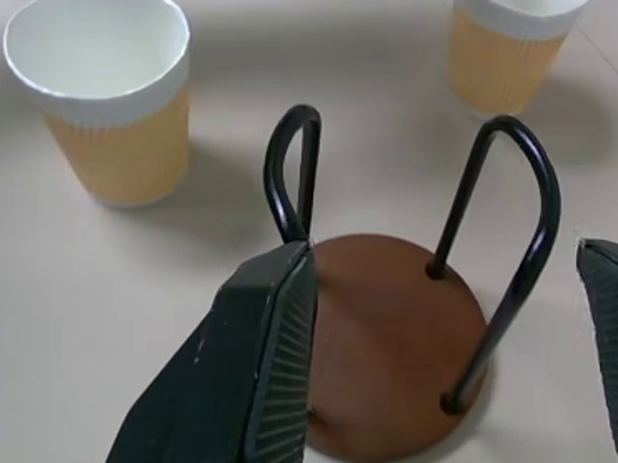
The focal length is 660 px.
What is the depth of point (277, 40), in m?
0.404
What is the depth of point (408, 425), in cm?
27.3
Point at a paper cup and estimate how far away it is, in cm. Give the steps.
Location: (95, 50)
Opposite edges: (50, 128), (187, 44)
Apparent size = √((187 − 50)² + (128 − 44)²) = 161 px
Physical size ≈ 6.6 cm
Depth = focal length × physical size ÷ apparent size = 660 × 6.6 ÷ 161 = 27.1 cm
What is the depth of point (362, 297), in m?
0.304
